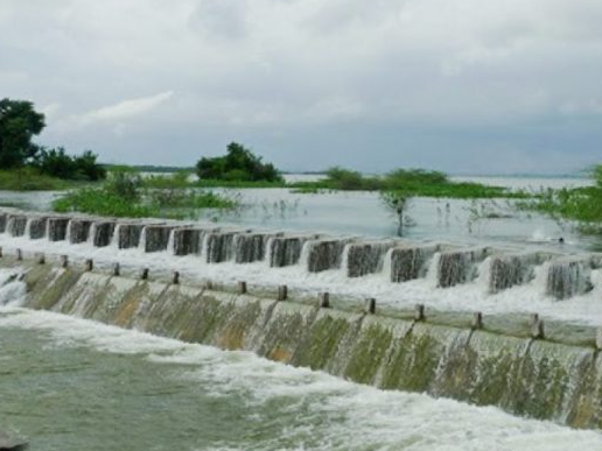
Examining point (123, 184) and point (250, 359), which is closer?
point (250, 359)

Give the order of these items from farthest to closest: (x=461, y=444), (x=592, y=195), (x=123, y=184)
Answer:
(x=123, y=184) > (x=592, y=195) > (x=461, y=444)

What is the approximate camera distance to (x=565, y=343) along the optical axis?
1140 cm

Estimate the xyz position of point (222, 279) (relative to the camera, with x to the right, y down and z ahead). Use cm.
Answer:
(-180, 123, 2022)

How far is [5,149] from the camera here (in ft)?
261

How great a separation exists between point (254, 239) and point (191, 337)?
6.67m

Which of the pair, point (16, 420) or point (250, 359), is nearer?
point (16, 420)

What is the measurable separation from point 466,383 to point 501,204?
43.4m

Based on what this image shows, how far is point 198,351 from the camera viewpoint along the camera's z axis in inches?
580

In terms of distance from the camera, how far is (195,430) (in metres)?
10.5

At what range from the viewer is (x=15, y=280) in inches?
798

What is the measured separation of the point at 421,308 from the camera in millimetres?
13119

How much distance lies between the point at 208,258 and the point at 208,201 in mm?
25933

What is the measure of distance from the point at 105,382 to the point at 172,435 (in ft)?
8.90

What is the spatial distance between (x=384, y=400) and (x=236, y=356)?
11.1 feet

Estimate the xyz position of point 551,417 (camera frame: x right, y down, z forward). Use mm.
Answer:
(3105, 2390, 10775)

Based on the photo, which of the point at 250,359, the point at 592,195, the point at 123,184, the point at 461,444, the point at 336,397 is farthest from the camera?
the point at 123,184

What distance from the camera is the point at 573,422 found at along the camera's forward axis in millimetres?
10578

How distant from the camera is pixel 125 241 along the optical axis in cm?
2548

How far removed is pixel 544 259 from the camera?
60.3ft

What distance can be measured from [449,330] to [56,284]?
10108mm

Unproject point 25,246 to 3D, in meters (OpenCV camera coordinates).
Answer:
(-8.50, 0.65, 27.43)

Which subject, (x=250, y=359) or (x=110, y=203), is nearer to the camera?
(x=250, y=359)
